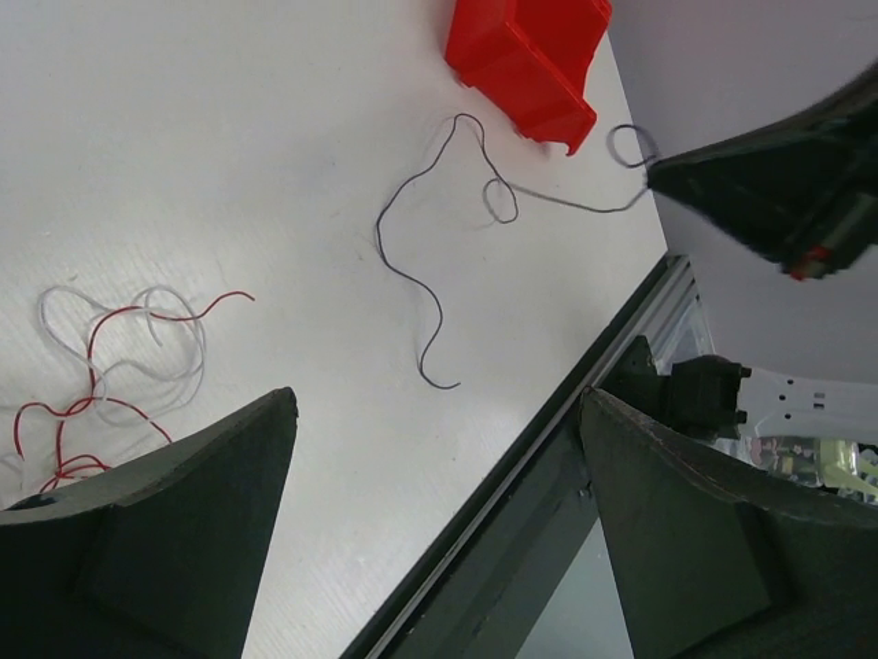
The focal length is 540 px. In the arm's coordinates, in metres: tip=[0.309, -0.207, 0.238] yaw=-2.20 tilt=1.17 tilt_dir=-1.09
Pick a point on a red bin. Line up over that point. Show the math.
Red bin: at (526, 51)
Spot straight below the gripper: (160, 391)
Offset right in the image: about 0.233 m
Offset up in the image: about 0.270 m
Image right, in the arm's axes = (cos(yaw), sin(yaw)) = (cos(-2.20), sin(-2.20)) = (-0.589, -0.808)
Image up, in the arm's axes = (-sin(yaw), cos(yaw)) = (0.808, -0.589)
Move = offset right * image right + offset up * image up = 0.233 * (-0.589, -0.808) + 0.270 * (0.808, -0.589) = (0.081, -0.347) m
Goal = tip + move = (0.309, -0.207) + (0.081, -0.347) = (0.390, -0.554) m
Distance to move = sqrt(0.081^2 + (-0.347)^2) = 0.356 m
Lined up before moving (within 0.02 m)? 0.356 >= 0.02, so no
